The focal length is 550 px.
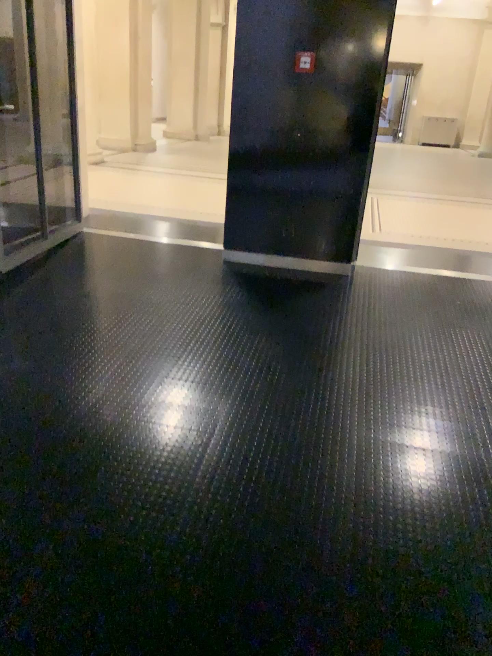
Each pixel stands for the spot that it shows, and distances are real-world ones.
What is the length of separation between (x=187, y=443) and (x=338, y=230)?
2.51m

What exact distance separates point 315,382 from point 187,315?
1.01m

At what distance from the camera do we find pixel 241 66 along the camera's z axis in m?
3.87

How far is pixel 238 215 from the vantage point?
169 inches

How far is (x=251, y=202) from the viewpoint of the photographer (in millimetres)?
4203

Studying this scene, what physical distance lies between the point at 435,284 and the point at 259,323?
1.64 metres

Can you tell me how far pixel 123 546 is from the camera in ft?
5.86

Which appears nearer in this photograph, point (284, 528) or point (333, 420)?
point (284, 528)

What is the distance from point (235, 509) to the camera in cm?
195

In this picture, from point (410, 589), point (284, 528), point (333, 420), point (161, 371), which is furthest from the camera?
point (161, 371)

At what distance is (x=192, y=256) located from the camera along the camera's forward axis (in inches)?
174

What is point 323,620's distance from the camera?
62.6 inches

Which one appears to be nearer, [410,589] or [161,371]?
[410,589]

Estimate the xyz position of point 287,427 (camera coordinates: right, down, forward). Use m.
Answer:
(0.19, 0.48, 2.42)

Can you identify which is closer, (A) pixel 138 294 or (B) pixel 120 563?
(B) pixel 120 563

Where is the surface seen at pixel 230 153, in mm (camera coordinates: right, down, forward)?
(-107, -1247, 4070)

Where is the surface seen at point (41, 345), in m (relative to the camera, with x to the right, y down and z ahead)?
(-1.11, 0.14, 2.96)

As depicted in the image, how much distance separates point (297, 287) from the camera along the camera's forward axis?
3982 mm

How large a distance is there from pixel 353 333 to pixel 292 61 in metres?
1.93

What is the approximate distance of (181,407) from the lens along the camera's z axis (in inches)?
98.9

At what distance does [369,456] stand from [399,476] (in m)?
0.15

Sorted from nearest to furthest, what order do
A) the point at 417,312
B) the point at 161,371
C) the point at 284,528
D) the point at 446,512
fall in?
the point at 284,528
the point at 446,512
the point at 161,371
the point at 417,312

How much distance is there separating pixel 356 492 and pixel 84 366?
4.90 feet
